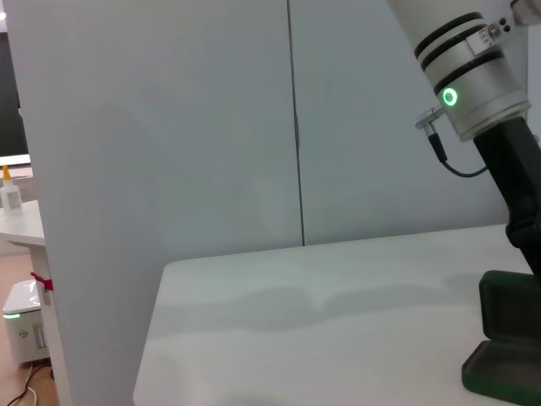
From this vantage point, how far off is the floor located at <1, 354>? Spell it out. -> two hundred three centimetres
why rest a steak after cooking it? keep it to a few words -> So it keeps its juices
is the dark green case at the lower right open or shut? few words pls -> Open
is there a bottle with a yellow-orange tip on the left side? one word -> Yes
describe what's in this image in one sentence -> A white and black robot arm with a glowing green ring reaches down by a dark green case on a white table, with grey panels behind and a bottle and a white box-shaped device off to the left.
